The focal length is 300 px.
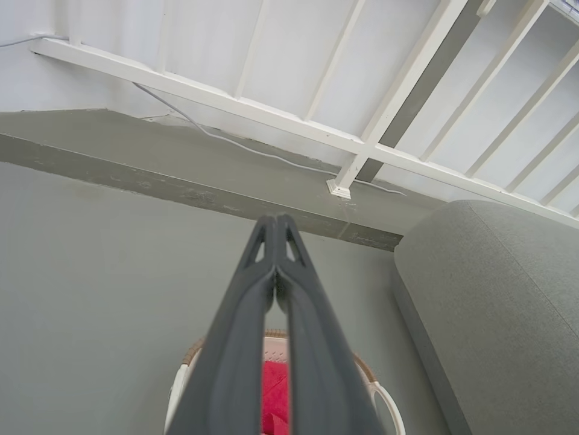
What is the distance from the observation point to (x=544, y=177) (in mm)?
1080

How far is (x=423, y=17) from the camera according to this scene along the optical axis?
87.8 centimetres

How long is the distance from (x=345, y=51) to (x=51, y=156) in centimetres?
86.0

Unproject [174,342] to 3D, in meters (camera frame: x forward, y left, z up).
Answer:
(0.500, 0.198, -0.217)

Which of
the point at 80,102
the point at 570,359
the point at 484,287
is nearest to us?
the point at 570,359

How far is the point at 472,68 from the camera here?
93.6cm

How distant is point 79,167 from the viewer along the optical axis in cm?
64.4

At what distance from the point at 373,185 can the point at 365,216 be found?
231mm

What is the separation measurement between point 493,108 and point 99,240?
3.879 ft

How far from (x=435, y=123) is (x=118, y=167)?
39.74 inches

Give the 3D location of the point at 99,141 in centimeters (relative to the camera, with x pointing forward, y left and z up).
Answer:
(68.5, 47.1, 18.9)

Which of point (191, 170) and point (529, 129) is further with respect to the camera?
point (529, 129)

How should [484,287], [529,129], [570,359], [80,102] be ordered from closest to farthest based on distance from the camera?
[570,359]
[484,287]
[80,102]
[529,129]

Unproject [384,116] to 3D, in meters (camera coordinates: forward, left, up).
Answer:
(0.810, -0.255, 0.272)

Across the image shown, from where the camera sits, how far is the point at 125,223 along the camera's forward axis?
633 millimetres

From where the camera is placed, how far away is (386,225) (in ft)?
3.048

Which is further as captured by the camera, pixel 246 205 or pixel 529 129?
pixel 529 129

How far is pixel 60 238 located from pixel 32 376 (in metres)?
0.261

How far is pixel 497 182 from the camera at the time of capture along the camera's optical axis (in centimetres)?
109.3

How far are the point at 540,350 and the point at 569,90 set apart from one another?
87.3 centimetres

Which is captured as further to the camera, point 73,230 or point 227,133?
point 227,133

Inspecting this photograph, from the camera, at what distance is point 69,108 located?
0.726 metres

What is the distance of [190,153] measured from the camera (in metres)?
0.803
